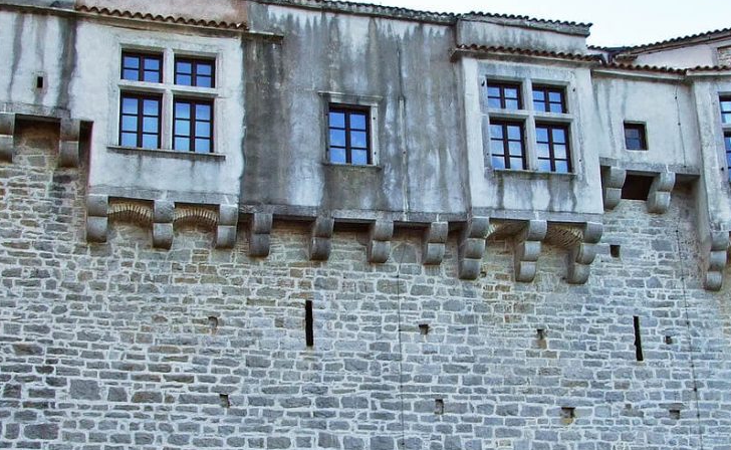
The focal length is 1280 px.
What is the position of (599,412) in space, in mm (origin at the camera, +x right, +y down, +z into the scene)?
(3352, 2676, 18308)

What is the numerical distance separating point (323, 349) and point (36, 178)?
4.59m

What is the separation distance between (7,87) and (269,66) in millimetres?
3710

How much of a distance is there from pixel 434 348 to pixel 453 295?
2.90 ft

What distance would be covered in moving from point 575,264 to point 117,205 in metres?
6.72

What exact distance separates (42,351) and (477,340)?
19.8 ft

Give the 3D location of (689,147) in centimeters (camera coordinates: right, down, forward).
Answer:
(503, -121, 1979)

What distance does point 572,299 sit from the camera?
747 inches

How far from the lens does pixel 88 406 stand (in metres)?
16.6

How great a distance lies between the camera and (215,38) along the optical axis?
1837 centimetres

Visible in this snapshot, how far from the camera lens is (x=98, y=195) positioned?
17.2 meters

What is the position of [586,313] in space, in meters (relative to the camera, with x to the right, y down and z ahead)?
(3.27, 1.31, 18.91)

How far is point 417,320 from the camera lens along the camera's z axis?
18246 millimetres

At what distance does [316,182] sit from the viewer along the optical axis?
59.6 ft

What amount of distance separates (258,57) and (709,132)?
7041mm

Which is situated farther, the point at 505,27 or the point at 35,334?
the point at 505,27

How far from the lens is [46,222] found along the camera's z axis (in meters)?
17.3

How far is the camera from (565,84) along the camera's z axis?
768 inches

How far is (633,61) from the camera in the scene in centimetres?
2168

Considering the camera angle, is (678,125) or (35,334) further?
(678,125)
